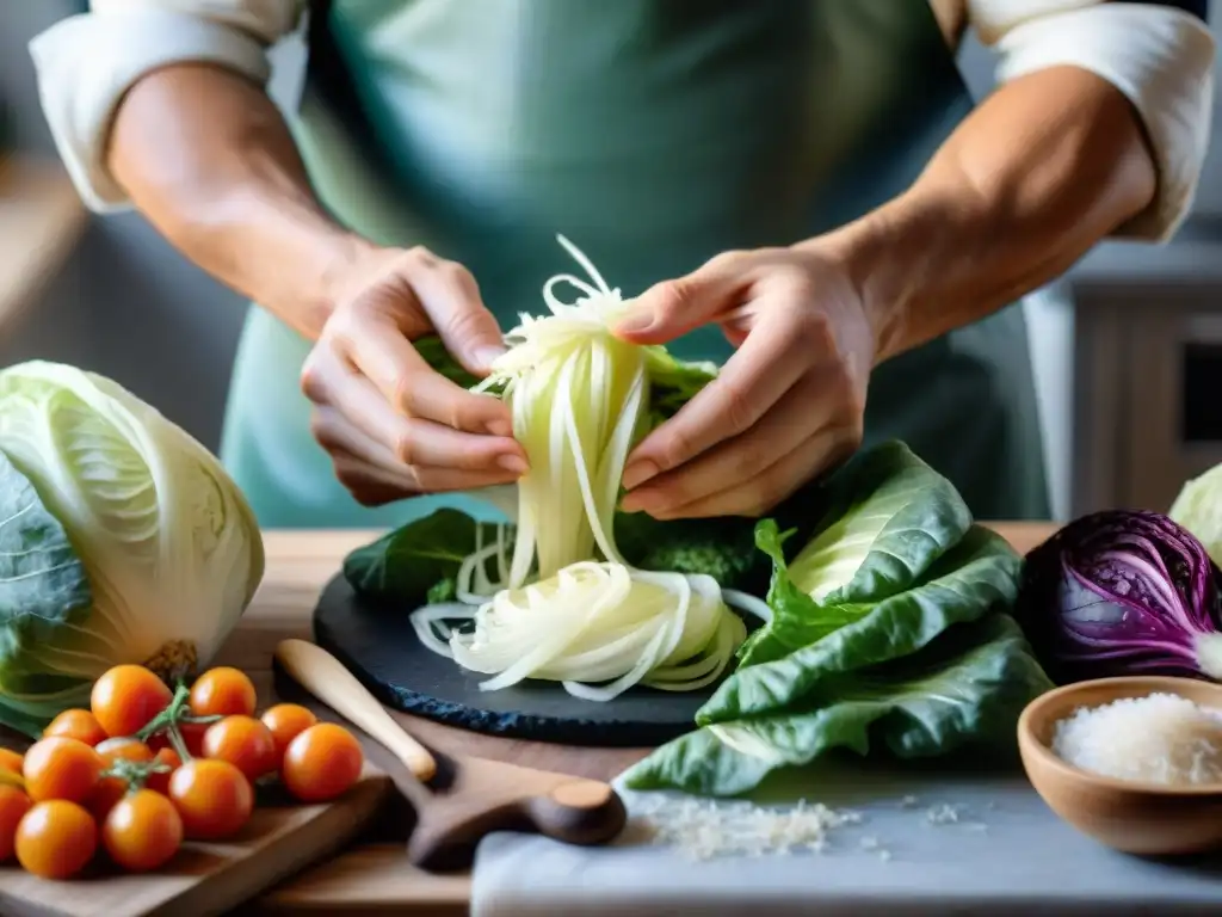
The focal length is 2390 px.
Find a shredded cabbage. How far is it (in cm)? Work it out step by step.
Pixel: (573, 525)
Edge pixels: (559, 240), (596, 699)
Apparent span = sqrt((596 - 559)^2 + (699 - 240)^2) = 460 px
Actual span: about 21.0 cm
Distance = focal length * actual span / apparent span = 2390 * 21.0 / 460 = 109.1 cm
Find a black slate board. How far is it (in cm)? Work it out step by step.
Pixel: (461, 693)
Edge pixels: (314, 633), (689, 728)
Apparent span = sqrt((689 - 314)^2 + (728 - 633)^2) = 387 px
Actual span: about 16.5 cm
Distance = focal length * actual span / apparent span = 2390 * 16.5 / 387 = 101.9 cm
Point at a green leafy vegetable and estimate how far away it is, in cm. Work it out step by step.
Pixel: (866, 713)
Edge pixels: (628, 782), (1035, 665)
Apparent span = sqrt((1035 - 628)^2 + (782 - 665)^2) = 423 px
Actual span: about 17.0 cm
Distance = focal length * actual span / apparent span = 2390 * 17.0 / 423 = 96.1 cm
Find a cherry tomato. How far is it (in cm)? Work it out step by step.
Pixel: (211, 799)
Edge pixels: (179, 768), (242, 825)
Apparent span = sqrt((242 - 179)^2 + (825 - 768)^2) = 85 px
Actual span: about 3.2 cm
Distance = focal length * actual span / apparent span = 2390 * 3.2 / 85 = 90.0 cm
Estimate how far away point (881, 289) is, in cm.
117.9
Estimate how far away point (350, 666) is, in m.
1.071
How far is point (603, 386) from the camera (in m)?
1.097
